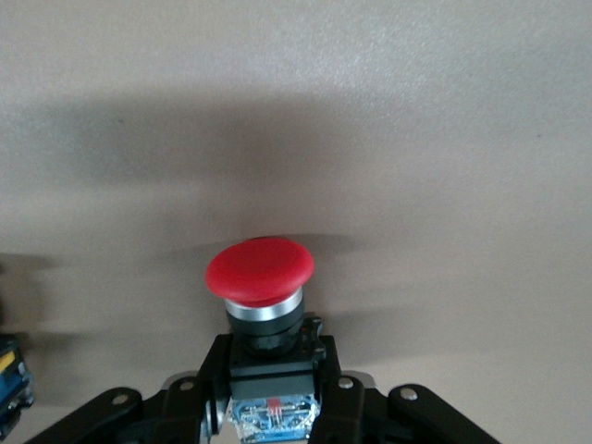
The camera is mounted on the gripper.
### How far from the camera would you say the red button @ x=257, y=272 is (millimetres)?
127 millimetres

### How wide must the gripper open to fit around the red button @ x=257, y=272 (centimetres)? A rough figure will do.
4 centimetres

